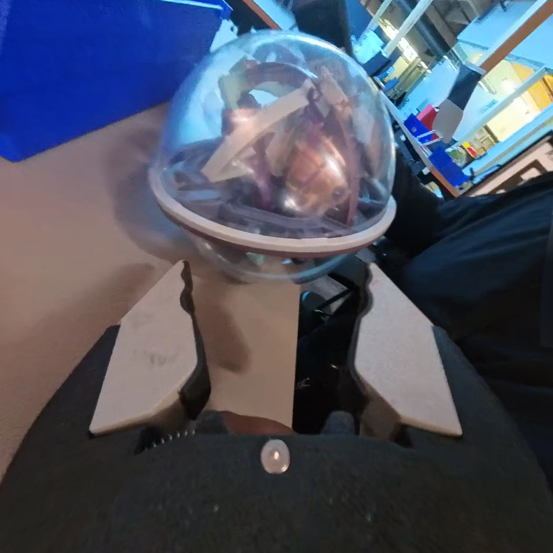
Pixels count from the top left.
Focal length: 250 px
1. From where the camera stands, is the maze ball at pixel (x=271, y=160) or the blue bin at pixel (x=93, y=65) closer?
Depth-wise, of the maze ball at pixel (x=271, y=160) and the blue bin at pixel (x=93, y=65), the nearer is the maze ball.
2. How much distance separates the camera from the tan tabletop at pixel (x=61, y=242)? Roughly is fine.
From the lens, the tan tabletop at pixel (x=61, y=242) is about 157mm away.
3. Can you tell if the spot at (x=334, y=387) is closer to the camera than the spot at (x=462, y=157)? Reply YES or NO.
YES
